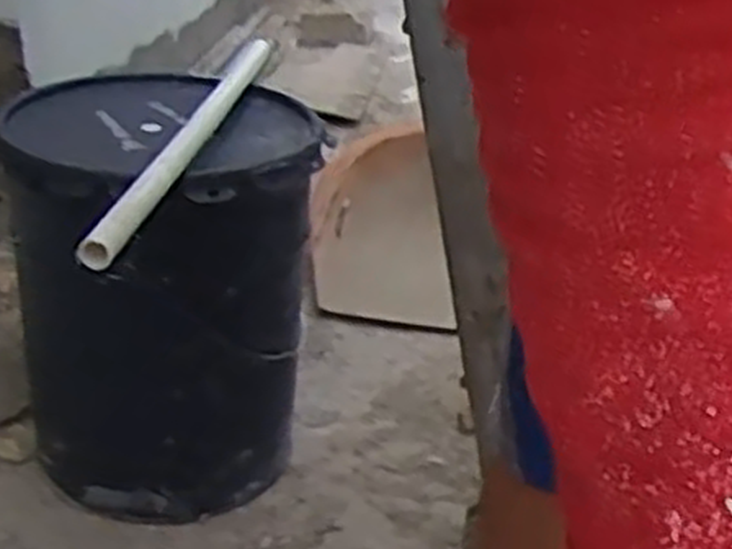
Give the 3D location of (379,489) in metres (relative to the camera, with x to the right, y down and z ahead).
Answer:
(0.014, 0.221, 1.048)

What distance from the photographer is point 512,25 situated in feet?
0.813

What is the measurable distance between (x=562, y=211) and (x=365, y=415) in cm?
96.3

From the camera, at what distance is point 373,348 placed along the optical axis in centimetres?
134.4

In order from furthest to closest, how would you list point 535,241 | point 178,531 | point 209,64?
1. point 209,64
2. point 178,531
3. point 535,241

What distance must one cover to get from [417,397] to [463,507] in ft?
0.693

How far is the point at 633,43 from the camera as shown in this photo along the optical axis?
0.240 metres

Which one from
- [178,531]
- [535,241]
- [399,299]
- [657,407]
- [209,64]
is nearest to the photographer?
[657,407]

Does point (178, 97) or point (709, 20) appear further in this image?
point (178, 97)

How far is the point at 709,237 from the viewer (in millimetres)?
237

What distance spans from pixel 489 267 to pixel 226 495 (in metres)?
0.417

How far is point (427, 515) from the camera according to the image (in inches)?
39.88

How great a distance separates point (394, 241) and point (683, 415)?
1423 mm

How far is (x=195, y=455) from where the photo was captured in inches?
36.87

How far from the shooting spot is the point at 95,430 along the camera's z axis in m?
0.949

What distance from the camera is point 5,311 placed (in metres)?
1.136

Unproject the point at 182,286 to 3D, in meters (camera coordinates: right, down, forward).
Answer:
(-0.157, 0.010, 0.871)

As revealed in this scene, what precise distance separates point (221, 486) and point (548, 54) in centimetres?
81.1

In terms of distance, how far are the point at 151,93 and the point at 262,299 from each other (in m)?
0.265

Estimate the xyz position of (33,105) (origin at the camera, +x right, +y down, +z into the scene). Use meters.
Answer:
(-0.316, -0.161, 0.971)

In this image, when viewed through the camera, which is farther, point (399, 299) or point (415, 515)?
point (399, 299)

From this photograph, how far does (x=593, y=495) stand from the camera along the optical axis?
0.241 metres

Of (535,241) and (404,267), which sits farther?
(404,267)
